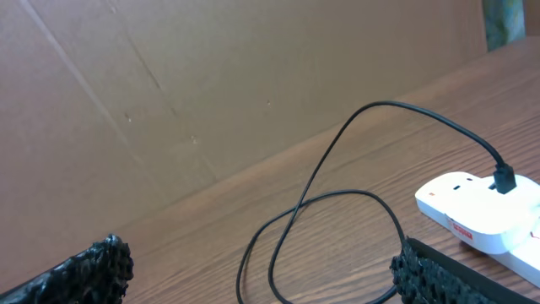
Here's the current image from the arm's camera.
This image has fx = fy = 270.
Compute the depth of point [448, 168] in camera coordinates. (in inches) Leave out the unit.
13.9

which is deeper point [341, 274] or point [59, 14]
point [59, 14]

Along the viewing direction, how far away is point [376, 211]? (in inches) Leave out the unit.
13.7

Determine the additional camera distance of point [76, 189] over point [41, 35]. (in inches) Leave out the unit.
4.7

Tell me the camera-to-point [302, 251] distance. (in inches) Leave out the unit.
13.8

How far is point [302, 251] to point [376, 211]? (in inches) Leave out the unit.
4.2

